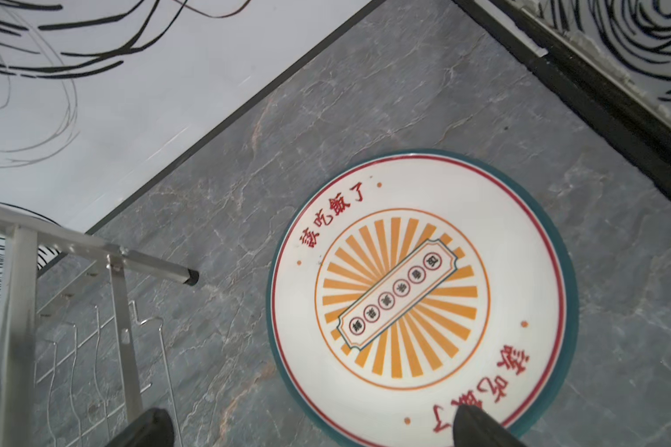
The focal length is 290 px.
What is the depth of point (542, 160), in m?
0.204
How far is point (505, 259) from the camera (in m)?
0.187
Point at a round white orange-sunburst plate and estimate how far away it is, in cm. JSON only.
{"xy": [422, 286], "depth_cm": 21.0}
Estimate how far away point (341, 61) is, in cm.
31.2
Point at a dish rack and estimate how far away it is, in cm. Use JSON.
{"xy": [29, 368], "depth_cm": 14.3}
